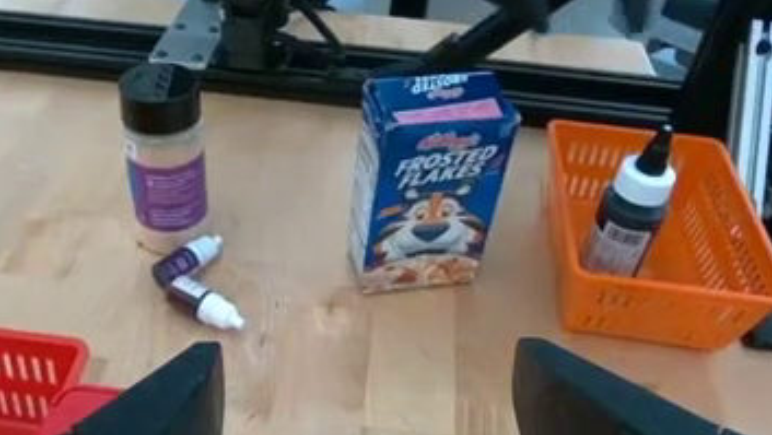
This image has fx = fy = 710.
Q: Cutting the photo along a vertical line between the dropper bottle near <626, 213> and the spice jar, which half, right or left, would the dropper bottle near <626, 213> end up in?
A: right
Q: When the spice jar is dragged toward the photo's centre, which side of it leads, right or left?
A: right
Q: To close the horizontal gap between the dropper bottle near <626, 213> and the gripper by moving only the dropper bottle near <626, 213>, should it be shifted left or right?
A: left
